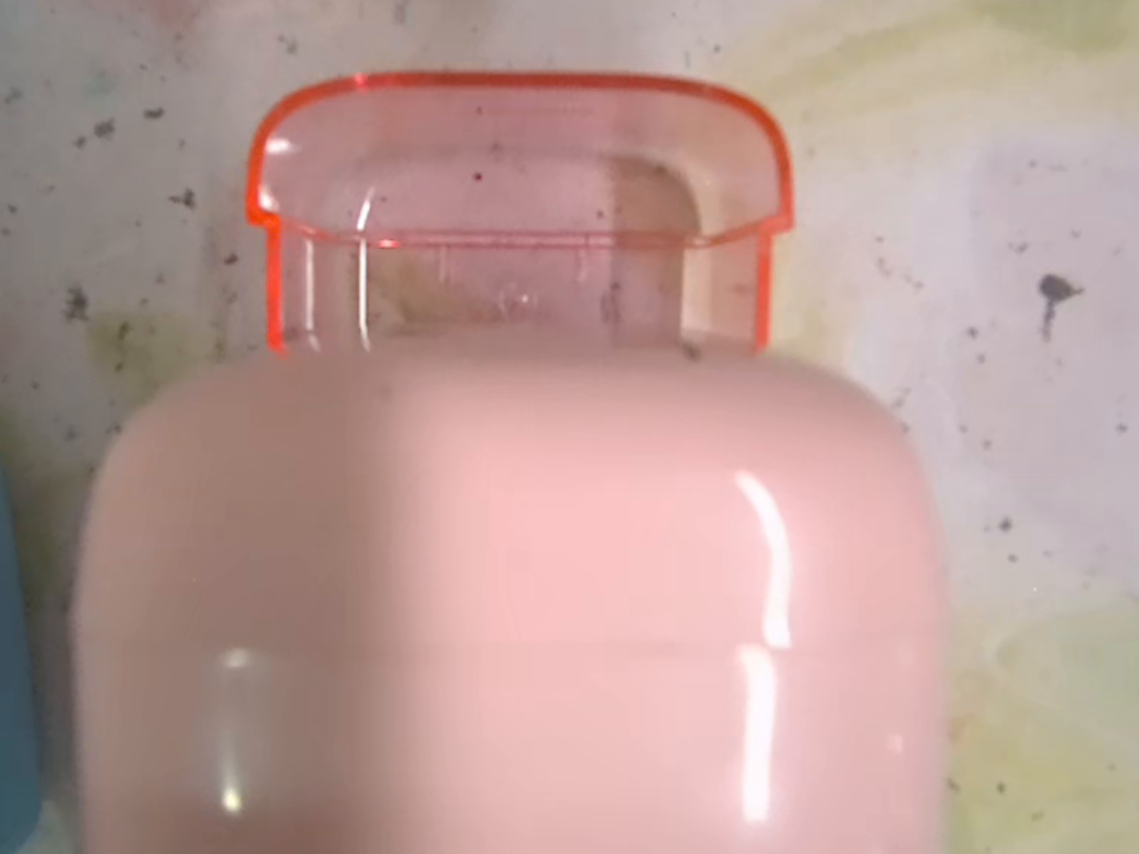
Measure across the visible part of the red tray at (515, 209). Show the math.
True size ≈ 7.3 cm
Edge pixels: (246, 210), (794, 211)
Apparent size = sqrt((794 - 246)^2 + (211 - 210)^2) = 548 px
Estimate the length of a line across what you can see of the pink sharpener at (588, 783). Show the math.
True size ≈ 5.1 cm
Edge pixels: (80, 783), (943, 783)
Apparent size = 943 - 80 = 863 px
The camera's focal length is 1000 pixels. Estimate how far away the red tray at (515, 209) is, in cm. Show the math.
Distance = focal length * true size / apparent size = 1000 * 7.3 / 548 = 13.3 cm
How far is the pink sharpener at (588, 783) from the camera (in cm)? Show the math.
Distance = focal length * true size / apparent size = 1000 * 5.1 / 863 = 5.9 cm
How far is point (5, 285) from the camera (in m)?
0.136
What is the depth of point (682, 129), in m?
0.132
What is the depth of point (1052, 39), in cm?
13.1
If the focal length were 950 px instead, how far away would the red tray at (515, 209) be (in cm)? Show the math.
Distance = focal length * true size / apparent size = 950 * 7.3 / 548 = 12.7 cm
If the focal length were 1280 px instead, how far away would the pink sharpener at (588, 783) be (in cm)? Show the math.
Distance = focal length * true size / apparent size = 1280 * 5.1 / 863 = 7.6 cm
